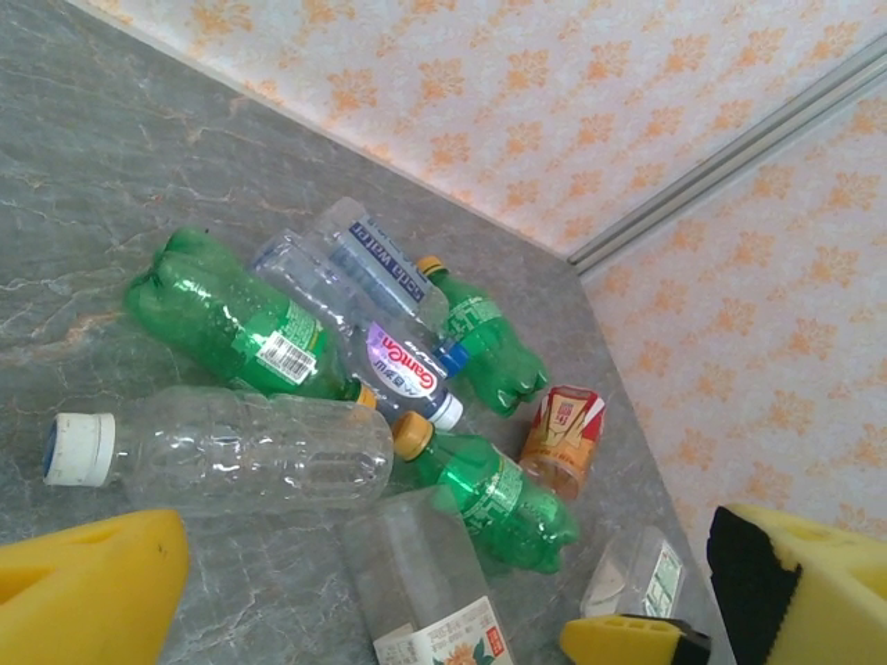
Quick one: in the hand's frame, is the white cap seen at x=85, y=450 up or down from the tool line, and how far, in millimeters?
down by 71 millimeters

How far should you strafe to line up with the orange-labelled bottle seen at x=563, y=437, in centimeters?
right by 10.4 centimeters

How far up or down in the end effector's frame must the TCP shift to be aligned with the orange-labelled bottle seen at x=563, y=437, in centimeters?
down by 21.4 centimeters

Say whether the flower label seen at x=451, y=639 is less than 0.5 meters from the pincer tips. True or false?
true

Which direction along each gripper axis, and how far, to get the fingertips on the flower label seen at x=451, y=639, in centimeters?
right by 0.5 centimeters, down by 19.9 centimeters, forward by 11.9 centimeters

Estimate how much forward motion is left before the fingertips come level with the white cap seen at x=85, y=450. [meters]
about 0.111 meters

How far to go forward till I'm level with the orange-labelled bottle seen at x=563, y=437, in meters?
about 0.319 meters

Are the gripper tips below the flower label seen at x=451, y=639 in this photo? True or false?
false

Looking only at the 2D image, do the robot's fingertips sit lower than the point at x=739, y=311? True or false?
true

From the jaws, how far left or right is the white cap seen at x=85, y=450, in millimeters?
left by 150 millimeters

